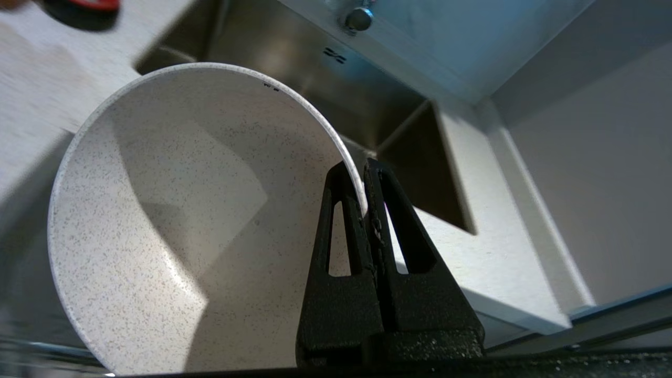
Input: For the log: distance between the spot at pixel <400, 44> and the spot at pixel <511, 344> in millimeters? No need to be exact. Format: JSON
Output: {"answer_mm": 662}
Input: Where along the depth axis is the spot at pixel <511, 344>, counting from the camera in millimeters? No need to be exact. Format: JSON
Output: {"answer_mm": 576}
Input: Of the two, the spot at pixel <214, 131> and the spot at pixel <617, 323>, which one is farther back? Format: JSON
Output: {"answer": "spot at pixel <617, 323>"}
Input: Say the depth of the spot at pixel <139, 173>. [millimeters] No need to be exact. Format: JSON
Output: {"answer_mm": 168}
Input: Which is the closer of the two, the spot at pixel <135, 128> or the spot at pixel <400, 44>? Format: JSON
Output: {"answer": "spot at pixel <135, 128>"}
